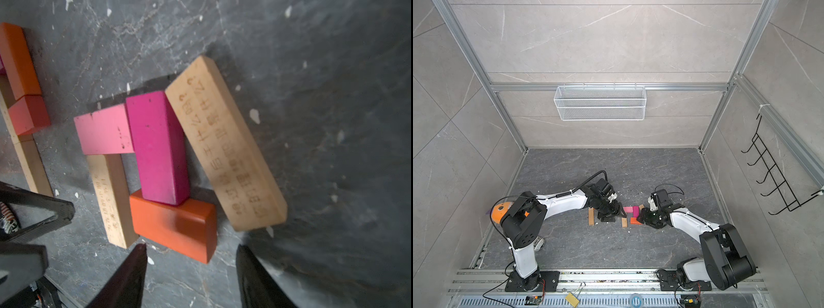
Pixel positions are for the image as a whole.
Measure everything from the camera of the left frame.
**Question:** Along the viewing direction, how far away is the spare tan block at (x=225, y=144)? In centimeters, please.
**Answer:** It's 7.9 centimeters away.

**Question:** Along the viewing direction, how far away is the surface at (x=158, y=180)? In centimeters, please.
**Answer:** It's 10.1 centimeters away.

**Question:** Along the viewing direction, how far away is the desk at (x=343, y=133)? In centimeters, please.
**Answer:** It's 7.1 centimeters away.

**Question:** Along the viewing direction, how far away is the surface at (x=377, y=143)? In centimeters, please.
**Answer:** It's 6.8 centimeters away.

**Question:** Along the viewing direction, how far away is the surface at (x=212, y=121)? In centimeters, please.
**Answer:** It's 7.9 centimeters away.

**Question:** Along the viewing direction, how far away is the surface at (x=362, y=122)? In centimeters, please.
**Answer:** It's 6.8 centimeters away.

